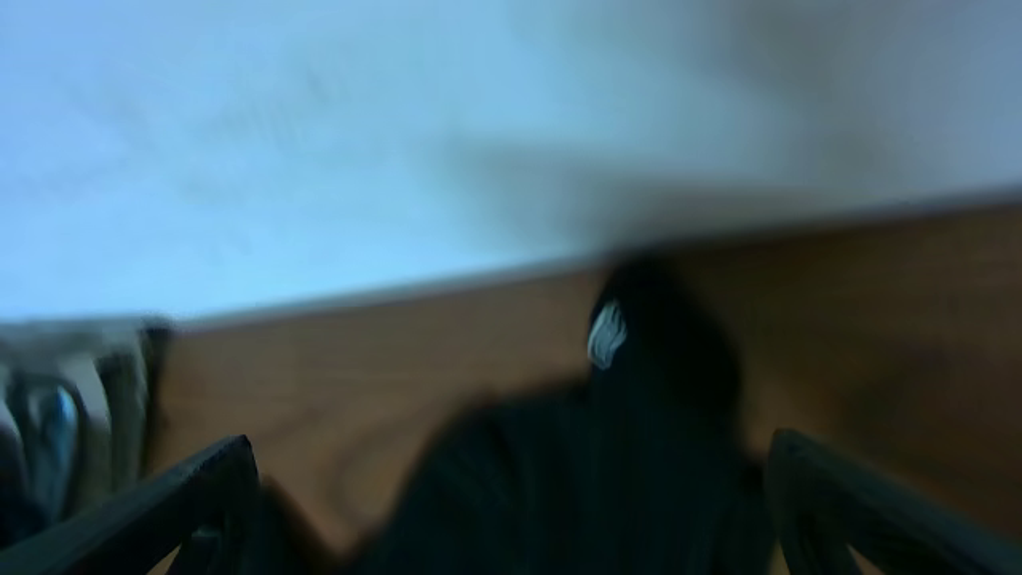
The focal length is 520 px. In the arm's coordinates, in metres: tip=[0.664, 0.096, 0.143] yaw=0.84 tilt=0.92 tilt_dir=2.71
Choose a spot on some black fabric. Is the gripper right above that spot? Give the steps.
Black fabric: at (591, 479)
Going straight down, the gripper lands at: (630, 504)
Error right in the picture ~ -0.016 m
Error up in the picture ~ 0.010 m
Picture right, in the arm's axes = (cos(yaw), sin(yaw)) = (cos(0.84), sin(0.84)) = (0.667, 0.745)
Picture up, in the arm's axes = (-sin(yaw), cos(yaw)) = (-0.745, 0.667)
Move = error right * picture right + error up * picture up = -0.016 * (0.667, 0.745) + 0.010 * (-0.745, 0.667) = (-0.018, -0.005) m
Target = tip + move = (0.664, 0.096) + (-0.018, -0.005) = (0.646, 0.091) m
Distance to move = sqrt((-0.018)**2 + (-0.005)**2) = 0.019 m
Lined up (within 0.02 m)? 0.019 < 0.02, so yes
